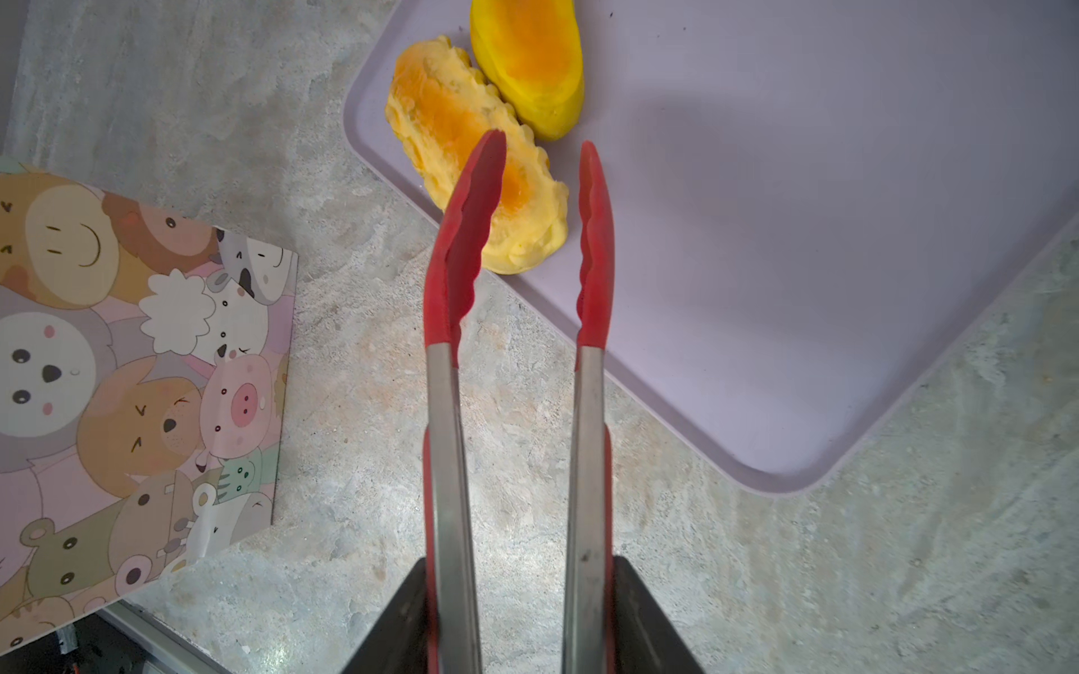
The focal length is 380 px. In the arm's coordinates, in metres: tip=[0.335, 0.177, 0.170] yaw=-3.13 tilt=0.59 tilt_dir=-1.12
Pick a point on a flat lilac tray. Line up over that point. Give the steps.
Flat lilac tray: pixel (759, 233)
Spot straight below the gripper: (515, 581)
Error right in the picture: about 0.101 m
Error up in the picture: about 0.125 m
Picture right, in the arm's axes = (cos(yaw), sin(yaw)) = (cos(-3.13), sin(-3.13)) = (-1.000, -0.012)
Picture up, in the arm's axes = (-sin(yaw), cos(yaw)) = (0.012, -1.000)
Move = error right * picture right + error up * picture up = 0.101 * (-1.000, -0.012) + 0.125 * (0.012, -1.000) = (-0.100, -0.126) m
New position = tip + move = (0.335, 0.177) + (-0.100, -0.126) = (0.235, 0.051) m
Length of the move = sqrt((-0.100)^2 + (-0.126)^2) = 0.161 m
Lined up to begin with (within 0.02 m)? 0.161 >= 0.02, so no
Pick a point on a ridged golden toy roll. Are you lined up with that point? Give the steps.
Ridged golden toy roll: pixel (431, 111)
Spot straight below the gripper: (515, 581)
Error right in the picture: about -0.078 m
Error up in the picture: about 0.195 m
Picture right, in the arm's axes = (cos(yaw), sin(yaw)) = (cos(-3.13), sin(-3.13)) = (-1.000, -0.012)
Picture up, in the arm's axes = (-sin(yaw), cos(yaw)) = (0.012, -1.000)
Move = error right * picture right + error up * picture up = -0.078 * (-1.000, -0.012) + 0.195 * (0.012, -1.000) = (0.080, -0.194) m
New position = tip + move = (0.335, 0.177) + (0.080, -0.194) = (0.415, -0.017) m
Length of the move = sqrt(0.080^2 + (-0.194)^2) = 0.210 m
Lined up (within 0.02 m)? 0.210 >= 0.02, so no
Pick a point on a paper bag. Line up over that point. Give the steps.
Paper bag: pixel (134, 374)
Spot straight below the gripper: (515, 581)
Error right in the picture: about -0.224 m
Error up in the picture: about 0.055 m
Picture right, in the arm's axes = (cos(yaw), sin(yaw)) = (cos(-3.13), sin(-3.13)) = (-1.000, -0.012)
Picture up, in the arm's axes = (-sin(yaw), cos(yaw)) = (0.012, -1.000)
Move = error right * picture right + error up * picture up = -0.224 * (-1.000, -0.012) + 0.055 * (0.012, -1.000) = (0.225, -0.052) m
New position = tip + move = (0.335, 0.177) + (0.225, -0.052) = (0.560, 0.125) m
Length of the move = sqrt(0.225^2 + (-0.052)^2) = 0.231 m
Lined up to begin with (within 0.02 m)? 0.231 >= 0.02, so no
